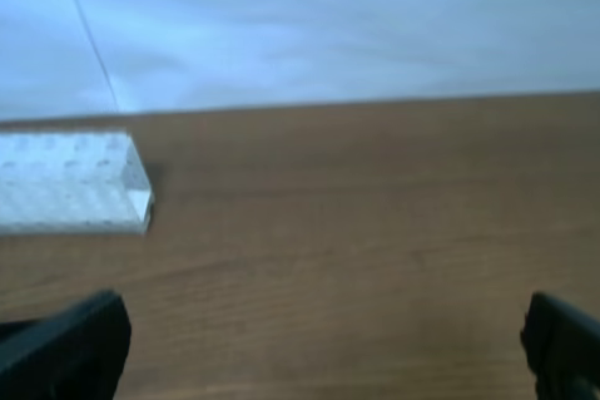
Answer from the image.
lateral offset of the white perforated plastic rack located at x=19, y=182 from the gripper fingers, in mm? Left 306 mm
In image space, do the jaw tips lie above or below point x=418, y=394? Above
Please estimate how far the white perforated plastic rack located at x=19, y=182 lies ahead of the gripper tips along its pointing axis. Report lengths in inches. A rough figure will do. ~9 in
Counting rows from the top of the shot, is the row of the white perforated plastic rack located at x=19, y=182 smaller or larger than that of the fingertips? Smaller
